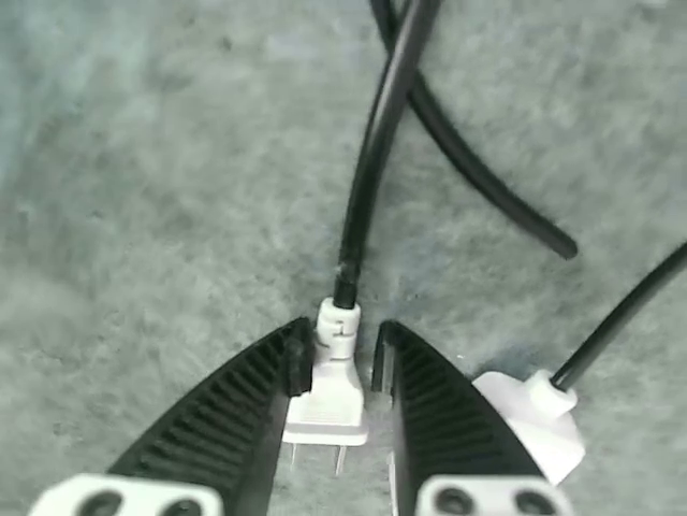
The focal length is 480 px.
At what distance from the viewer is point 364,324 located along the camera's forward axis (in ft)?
0.388

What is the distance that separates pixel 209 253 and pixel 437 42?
0.211ft

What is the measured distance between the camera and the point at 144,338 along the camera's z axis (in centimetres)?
12.2

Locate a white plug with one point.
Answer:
(325, 406)

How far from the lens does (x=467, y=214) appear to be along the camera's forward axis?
104 millimetres

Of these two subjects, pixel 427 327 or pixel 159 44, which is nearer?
pixel 159 44

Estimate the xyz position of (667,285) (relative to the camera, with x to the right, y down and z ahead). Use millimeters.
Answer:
(73, 6, 114)

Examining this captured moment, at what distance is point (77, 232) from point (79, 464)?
0.279 feet

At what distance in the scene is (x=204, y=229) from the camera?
0.348 ft

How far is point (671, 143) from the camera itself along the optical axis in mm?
96

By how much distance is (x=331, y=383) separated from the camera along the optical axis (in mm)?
119

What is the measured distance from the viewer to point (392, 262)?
111 millimetres

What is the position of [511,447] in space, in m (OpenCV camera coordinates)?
(0.028, 0.033, 0.085)

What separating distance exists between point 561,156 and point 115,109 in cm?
8.7

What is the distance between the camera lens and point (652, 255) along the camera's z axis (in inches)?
4.31

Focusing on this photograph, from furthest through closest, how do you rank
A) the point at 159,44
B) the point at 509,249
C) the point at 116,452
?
the point at 116,452 > the point at 509,249 > the point at 159,44

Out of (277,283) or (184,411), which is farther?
(277,283)

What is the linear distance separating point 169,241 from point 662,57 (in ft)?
0.343
